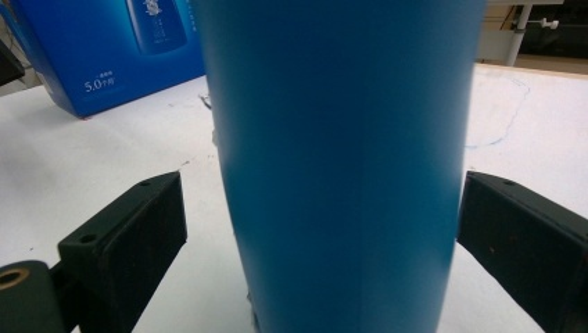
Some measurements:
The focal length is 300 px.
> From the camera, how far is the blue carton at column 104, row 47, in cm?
Maybe 33.6 cm.
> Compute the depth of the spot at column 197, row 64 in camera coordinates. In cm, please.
I'd estimate 43.1 cm.
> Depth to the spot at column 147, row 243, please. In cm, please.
7.2 cm or so.
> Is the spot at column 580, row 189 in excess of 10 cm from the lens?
Yes.
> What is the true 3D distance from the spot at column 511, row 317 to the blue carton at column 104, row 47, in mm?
It comes to 418 mm.
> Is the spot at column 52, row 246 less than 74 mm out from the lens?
No.
